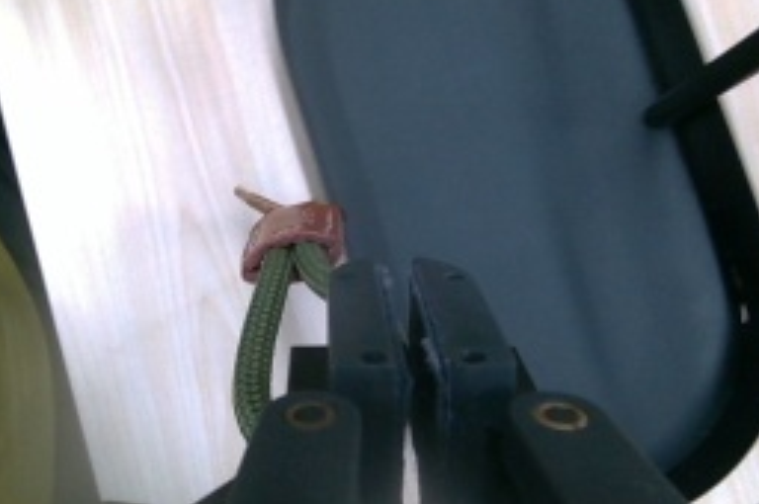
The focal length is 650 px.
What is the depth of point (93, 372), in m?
0.292
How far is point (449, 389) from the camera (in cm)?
7.8
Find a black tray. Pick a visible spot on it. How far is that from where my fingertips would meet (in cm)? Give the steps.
Where the fingertips would meet: pixel (387, 321), depth ≈ 11.2 cm
Black tray: pixel (487, 42), depth ≈ 27.9 cm
Ahead = object depth − fingertip depth = 27.9 − 11.2 = 16.7 cm
Right of the fingertips ≈ 5.7 cm
Down from the fingertips ≈ -10.9 cm
Distance = √(ahead² + right² + down²) = √(16.7² + 5.7² + (-10.9)²) = 20.7 cm
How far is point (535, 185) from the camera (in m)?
0.277
